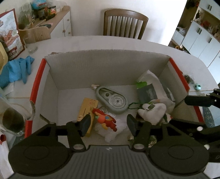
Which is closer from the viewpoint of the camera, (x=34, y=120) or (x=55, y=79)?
(x=34, y=120)

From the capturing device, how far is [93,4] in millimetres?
705

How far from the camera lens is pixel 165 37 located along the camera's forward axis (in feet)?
3.566

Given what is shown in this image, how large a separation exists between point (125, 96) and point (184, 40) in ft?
9.117

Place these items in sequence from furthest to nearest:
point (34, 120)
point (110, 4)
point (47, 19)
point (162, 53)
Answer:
point (110, 4) → point (47, 19) → point (162, 53) → point (34, 120)

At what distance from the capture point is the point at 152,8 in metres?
0.759

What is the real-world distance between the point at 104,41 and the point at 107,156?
16.37 inches

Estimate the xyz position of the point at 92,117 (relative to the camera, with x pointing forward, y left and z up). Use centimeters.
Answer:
(18.7, 3.0, -4.7)

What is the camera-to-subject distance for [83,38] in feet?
1.274

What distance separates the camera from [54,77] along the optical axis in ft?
0.661

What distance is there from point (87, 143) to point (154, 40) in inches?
54.30

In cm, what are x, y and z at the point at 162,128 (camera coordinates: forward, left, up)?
(7.7, -4.6, -3.2)

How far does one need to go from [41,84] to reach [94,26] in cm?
102.4

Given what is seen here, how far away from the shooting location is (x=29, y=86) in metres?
0.238

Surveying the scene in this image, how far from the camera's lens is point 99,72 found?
220 millimetres

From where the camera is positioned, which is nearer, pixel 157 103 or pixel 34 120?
pixel 34 120

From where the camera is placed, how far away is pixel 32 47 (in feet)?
1.015

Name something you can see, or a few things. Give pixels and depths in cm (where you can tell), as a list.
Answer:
- folded plastic bag (150, 82): 22.3 cm
- snack bag (9, 36)
- wooden chair (126, 13): 75.8 cm
- blue cloth (16, 70)
- open cardboard box (107, 66): 21.0 cm
- yellow card (88, 106): 19.6 cm
